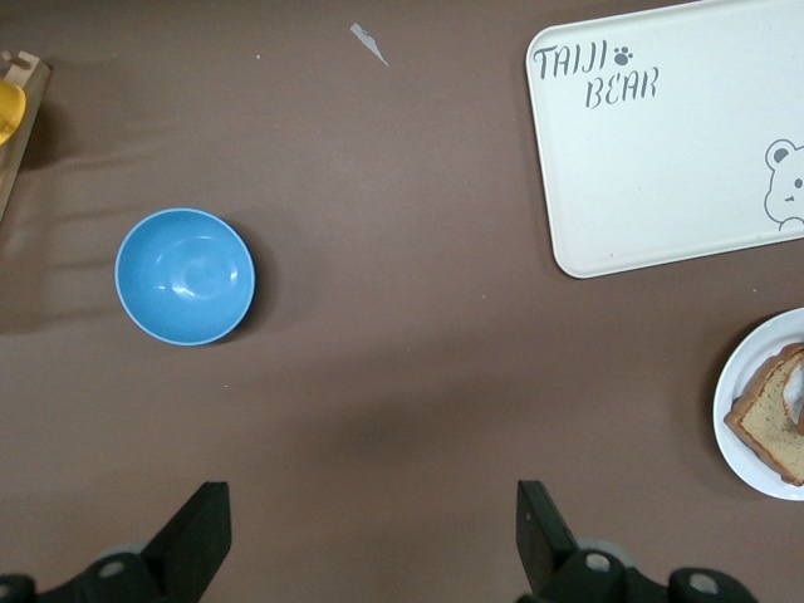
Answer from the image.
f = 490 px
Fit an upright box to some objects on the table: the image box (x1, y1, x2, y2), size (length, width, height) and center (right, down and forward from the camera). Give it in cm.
- blue bowl: [116, 209, 255, 345]; [13.2, 12.5, 4.6]; [-21.6, -2.4, 50.0] cm

